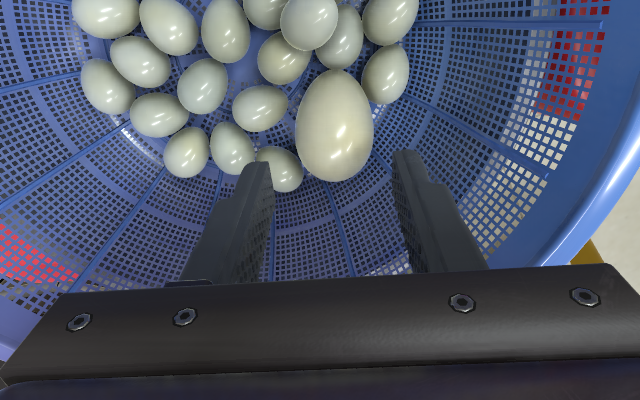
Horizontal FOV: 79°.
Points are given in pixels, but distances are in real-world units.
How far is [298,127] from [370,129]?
0.04 metres

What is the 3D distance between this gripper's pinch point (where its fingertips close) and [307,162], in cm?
3.6

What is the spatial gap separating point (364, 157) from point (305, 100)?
0.04 metres

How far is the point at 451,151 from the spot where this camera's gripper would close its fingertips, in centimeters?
6.8

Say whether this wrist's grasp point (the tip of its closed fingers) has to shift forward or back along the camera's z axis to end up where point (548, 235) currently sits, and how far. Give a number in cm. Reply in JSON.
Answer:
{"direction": "back", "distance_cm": 2.5}

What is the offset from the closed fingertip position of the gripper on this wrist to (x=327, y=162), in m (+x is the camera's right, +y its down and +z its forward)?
(-0.001, -0.009, 0.026)

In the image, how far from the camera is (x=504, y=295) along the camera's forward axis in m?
0.07

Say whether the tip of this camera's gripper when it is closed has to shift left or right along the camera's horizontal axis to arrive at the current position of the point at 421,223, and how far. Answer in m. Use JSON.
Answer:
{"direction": "right", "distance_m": 0.024}

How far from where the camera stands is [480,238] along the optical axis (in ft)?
2.28

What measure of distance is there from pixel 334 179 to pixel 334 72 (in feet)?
0.17

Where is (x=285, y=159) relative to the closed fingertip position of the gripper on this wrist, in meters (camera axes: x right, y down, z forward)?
(-0.024, -0.012, 0.049)

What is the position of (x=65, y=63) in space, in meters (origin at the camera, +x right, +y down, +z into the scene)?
(-0.130, -0.070, 0.200)

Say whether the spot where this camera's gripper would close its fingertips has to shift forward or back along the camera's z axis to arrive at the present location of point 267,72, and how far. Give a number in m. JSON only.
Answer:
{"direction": "forward", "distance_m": 0.025}

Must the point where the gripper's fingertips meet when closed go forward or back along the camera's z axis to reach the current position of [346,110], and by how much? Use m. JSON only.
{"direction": "forward", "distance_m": 0.019}

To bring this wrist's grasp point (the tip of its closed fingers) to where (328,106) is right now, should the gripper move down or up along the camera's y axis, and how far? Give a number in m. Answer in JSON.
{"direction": "up", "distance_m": 0.034}

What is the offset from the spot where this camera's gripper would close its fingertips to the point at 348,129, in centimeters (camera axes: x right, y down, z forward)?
(0.8, -2.3, 2.0)

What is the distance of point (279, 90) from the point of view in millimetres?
202

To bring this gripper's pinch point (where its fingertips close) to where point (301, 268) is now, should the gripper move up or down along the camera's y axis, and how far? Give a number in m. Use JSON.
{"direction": "down", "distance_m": 0.046}

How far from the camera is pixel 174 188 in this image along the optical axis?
23.2 cm

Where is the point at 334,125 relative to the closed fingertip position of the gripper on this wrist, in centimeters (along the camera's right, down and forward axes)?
(0.2, -2.5, 1.9)
